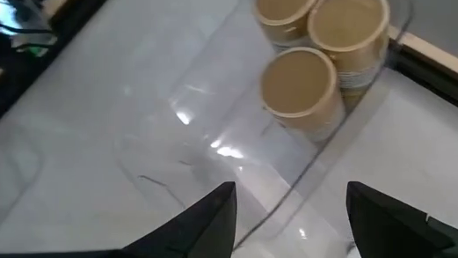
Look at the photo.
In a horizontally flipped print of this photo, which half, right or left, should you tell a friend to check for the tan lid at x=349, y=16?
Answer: left
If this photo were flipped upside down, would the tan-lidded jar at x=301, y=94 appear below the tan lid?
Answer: no
